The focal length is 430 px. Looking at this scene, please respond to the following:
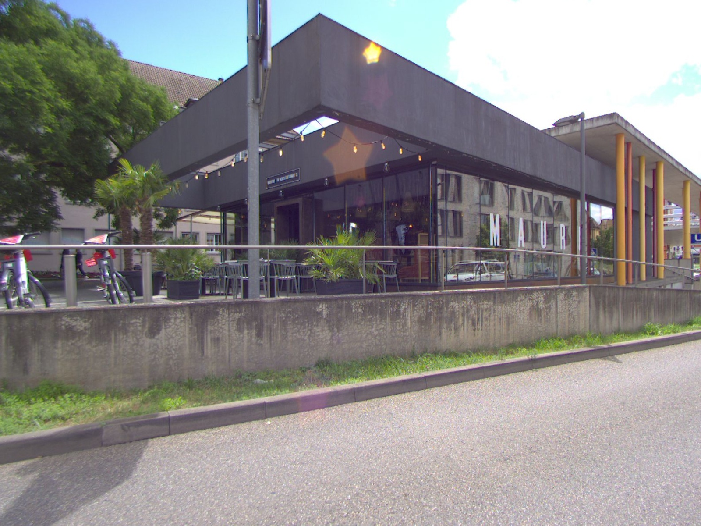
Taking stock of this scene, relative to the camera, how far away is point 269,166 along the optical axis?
46.9 feet

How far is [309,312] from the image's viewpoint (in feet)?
18.8

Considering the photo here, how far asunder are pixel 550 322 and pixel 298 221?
312 inches

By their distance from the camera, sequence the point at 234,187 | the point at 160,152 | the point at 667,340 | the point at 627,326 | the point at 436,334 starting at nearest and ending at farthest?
the point at 436,334, the point at 667,340, the point at 627,326, the point at 160,152, the point at 234,187

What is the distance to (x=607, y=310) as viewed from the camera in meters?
8.93

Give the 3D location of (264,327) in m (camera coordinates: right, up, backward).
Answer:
(-1.09, -0.78, -5.44)

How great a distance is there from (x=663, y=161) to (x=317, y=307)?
2258 cm

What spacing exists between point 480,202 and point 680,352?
130 feet

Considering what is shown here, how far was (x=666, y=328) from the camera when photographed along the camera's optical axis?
29.6 feet

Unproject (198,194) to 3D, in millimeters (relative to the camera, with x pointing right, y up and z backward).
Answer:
(-6404, 2766, -18165)

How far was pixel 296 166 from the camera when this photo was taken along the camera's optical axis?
13194 mm

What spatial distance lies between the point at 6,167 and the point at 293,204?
332 inches

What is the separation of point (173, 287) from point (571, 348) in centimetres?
726

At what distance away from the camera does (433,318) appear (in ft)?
22.0

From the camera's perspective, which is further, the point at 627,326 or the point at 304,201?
the point at 304,201

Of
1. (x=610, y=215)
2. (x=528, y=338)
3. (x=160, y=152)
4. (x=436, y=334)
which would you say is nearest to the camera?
(x=436, y=334)

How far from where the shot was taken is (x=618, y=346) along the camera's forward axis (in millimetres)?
7457

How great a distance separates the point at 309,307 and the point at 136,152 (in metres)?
10.4

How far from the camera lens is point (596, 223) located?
17.7m

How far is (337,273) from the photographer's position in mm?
8447

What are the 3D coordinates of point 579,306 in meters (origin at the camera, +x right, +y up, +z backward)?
(4.47, -0.81, -8.44)

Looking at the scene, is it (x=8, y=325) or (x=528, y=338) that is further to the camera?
(x=528, y=338)

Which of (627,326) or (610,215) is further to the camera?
(610,215)
